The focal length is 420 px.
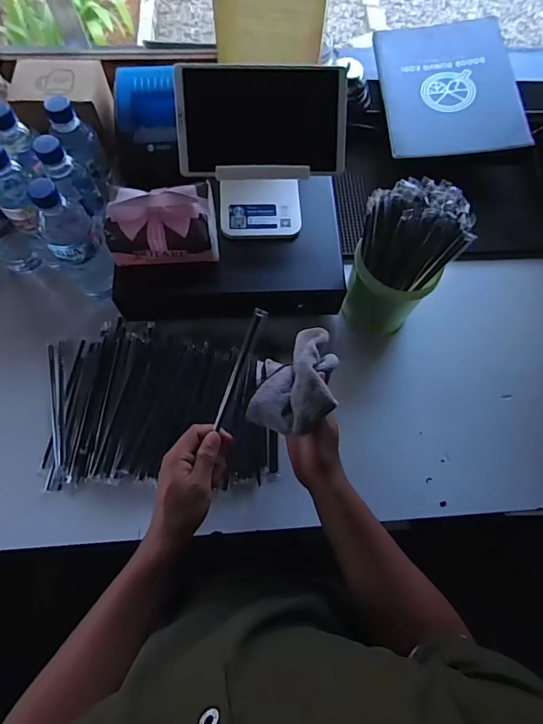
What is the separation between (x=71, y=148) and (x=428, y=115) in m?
0.598

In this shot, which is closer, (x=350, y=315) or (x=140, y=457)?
(x=140, y=457)

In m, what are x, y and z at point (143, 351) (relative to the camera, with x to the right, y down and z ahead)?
(-0.187, -0.016, 0.621)

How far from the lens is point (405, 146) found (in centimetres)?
72.6

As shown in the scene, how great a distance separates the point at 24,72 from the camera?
58.0 cm

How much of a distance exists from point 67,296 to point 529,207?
878 millimetres

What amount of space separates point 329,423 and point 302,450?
43mm

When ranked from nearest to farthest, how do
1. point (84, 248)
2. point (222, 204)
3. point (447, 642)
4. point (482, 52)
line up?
point (447, 642) < point (84, 248) < point (222, 204) < point (482, 52)

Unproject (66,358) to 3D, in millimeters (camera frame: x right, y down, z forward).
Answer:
(-313, -5, 646)

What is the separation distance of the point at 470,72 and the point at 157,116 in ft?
1.896

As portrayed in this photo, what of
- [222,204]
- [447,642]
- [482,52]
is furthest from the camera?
[482,52]

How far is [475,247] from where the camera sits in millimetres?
933

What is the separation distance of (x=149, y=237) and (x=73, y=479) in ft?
1.121

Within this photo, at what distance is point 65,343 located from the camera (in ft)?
2.149

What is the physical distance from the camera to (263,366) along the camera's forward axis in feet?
1.678

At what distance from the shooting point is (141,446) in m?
0.579

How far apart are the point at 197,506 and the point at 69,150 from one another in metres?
0.496

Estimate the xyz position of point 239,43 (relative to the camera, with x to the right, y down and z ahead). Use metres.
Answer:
(-0.046, -0.452, 0.600)

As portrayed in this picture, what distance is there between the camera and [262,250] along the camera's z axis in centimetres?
63.1

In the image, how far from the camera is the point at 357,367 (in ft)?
2.253

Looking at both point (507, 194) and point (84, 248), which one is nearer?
point (84, 248)

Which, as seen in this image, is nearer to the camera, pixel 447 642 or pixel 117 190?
pixel 447 642

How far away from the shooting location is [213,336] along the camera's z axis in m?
0.665
